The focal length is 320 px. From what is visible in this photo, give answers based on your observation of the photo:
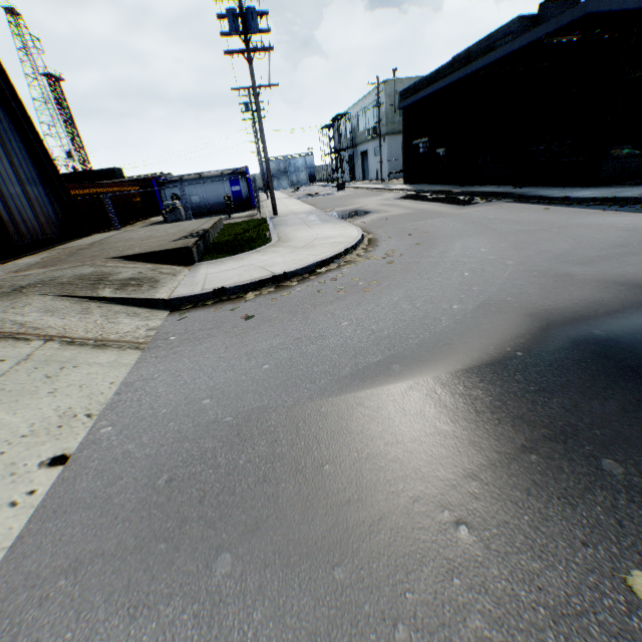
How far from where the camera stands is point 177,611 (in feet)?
5.69

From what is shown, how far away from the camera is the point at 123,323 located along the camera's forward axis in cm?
539

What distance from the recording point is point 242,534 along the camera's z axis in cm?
207

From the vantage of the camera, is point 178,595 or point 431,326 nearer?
point 178,595

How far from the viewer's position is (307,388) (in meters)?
3.40

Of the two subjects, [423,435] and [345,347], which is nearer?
[423,435]

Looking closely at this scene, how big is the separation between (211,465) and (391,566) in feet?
5.04

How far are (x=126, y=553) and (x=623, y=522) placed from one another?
3.02m

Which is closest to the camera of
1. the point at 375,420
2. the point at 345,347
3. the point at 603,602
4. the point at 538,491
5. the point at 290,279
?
the point at 603,602

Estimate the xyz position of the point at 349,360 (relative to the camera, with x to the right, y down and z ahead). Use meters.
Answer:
(0.34, 0.47, 3.80)

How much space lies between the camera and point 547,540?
1.83 metres

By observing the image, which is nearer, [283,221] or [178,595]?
[178,595]

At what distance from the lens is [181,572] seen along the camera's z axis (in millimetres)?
1910

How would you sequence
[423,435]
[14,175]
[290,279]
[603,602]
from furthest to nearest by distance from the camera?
1. [14,175]
2. [290,279]
3. [423,435]
4. [603,602]

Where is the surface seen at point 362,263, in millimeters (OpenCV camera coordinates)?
(984, -1363, 7586)

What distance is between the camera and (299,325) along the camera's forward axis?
4859mm

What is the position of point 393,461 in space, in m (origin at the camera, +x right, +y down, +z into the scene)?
(0.55, 1.07, 2.43)

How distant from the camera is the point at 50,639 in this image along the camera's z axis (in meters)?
1.69

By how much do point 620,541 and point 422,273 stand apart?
5094 mm

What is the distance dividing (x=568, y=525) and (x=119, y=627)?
256 cm

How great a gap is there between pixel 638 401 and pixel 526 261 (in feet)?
14.0

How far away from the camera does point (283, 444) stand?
272 cm

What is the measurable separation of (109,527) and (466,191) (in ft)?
64.9
